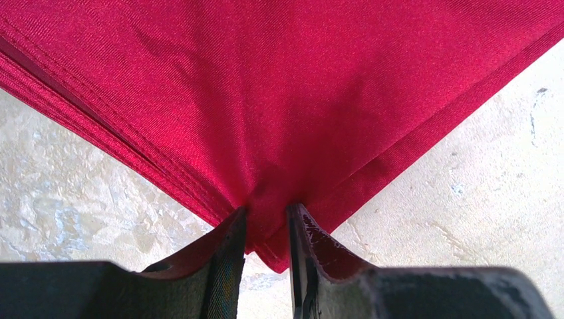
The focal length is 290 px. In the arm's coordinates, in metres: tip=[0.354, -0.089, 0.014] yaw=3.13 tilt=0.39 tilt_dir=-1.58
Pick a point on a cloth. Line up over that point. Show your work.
Cloth: at (269, 103)
Where the gripper would land: (271, 210)
Offset right in the image ≈ -0.001 m
Offset up in the image ≈ 0.056 m
Image right, in the arm's axes = (cos(yaw), sin(yaw)) = (cos(3.13), sin(3.13)) = (-1.000, 0.012)
Image up, in the arm's axes = (-sin(yaw), cos(yaw)) = (-0.012, -1.000)
Move = offset right * image right + offset up * image up = -0.001 * (-1.000, 0.012) + 0.056 * (-0.012, -1.000) = (0.000, -0.056) m
Target = tip + move = (0.354, -0.089) + (0.000, -0.056) = (0.354, -0.145) m
Distance to move = sqrt(0.000^2 + (-0.056)^2) = 0.056 m
Already lined up (within 0.02 m)? 0.056 >= 0.02, so no
